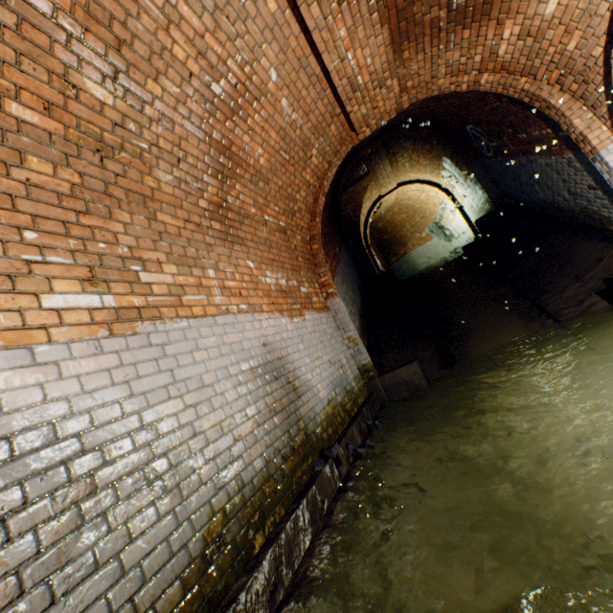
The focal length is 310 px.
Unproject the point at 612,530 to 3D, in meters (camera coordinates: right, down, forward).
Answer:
(1.80, 1.31, 1.80)

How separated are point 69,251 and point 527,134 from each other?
742 cm

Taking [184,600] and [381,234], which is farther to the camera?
[381,234]

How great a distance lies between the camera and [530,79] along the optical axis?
14.2ft

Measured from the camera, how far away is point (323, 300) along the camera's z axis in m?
5.48

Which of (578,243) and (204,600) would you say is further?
(578,243)

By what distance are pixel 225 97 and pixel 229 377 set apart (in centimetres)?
279

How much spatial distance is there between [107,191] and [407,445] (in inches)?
151

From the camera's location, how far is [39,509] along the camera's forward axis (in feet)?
3.97

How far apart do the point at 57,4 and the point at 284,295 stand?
10.1 feet

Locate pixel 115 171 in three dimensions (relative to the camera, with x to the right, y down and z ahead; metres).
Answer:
(-1.38, -0.97, 2.22)

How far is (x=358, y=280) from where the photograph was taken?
967 centimetres

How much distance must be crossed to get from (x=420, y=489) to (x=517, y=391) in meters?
2.56

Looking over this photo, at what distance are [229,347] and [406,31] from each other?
445cm

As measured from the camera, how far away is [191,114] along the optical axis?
283 centimetres

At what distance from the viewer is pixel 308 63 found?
12.1 ft

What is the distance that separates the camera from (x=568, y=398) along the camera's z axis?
3469 millimetres

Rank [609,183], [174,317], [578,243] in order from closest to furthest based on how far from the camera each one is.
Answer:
[174,317]
[609,183]
[578,243]

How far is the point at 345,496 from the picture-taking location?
2678mm

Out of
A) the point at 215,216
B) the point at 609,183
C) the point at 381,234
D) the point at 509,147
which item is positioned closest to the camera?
the point at 215,216

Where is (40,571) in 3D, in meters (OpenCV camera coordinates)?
(-0.99, 0.98, 1.14)

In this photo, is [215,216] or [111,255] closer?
[111,255]

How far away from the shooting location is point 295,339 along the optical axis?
12.6ft
